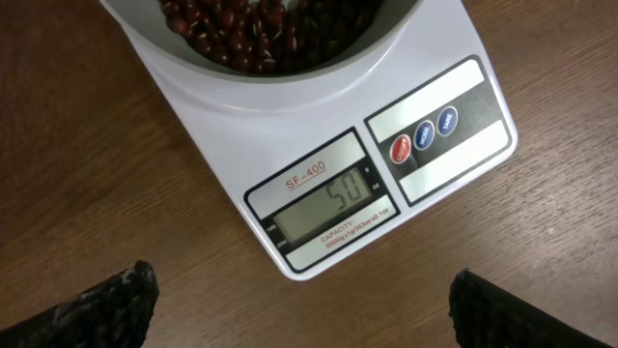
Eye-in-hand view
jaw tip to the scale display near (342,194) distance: 0.079 m
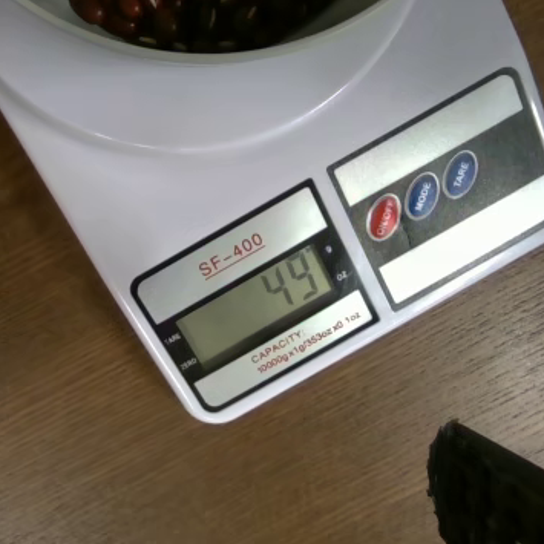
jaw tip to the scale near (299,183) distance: 0.094 m
